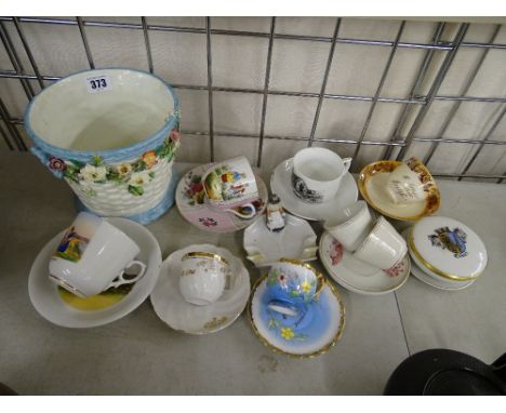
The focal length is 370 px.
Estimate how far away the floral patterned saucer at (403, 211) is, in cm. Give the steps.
Edge pixels: (358, 190), (439, 191)
Real size ≈ 14.0 cm
Size in the image = √((439 - 358)² + (191 - 190)²) = 81 px
Depth = focal length · real size / size in the image = 370 · 14.0 / 81 = 64.0 cm
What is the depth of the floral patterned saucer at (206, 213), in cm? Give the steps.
Edge pixels: (175, 198), (268, 198)
Real size ≈ 15.7 cm
Size in the image = 268 - 175 = 93 px
Depth = focal length · real size / size in the image = 370 · 15.7 / 93 = 62.5 cm
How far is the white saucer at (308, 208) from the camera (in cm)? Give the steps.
Edge pixels: (270, 178), (357, 199)
Real size ≈ 15.6 cm
Size in the image = √((357 - 270)² + (199 - 178)²) = 89 px
Depth = focal length · real size / size in the image = 370 · 15.6 / 89 = 64.9 cm
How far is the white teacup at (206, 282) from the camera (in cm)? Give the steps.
Edge pixels: (203, 251), (203, 305)
Real size ≈ 7.1 cm
Size in the image = 305 - 251 = 54 px
Depth = focal length · real size / size in the image = 370 · 7.1 / 54 = 48.6 cm
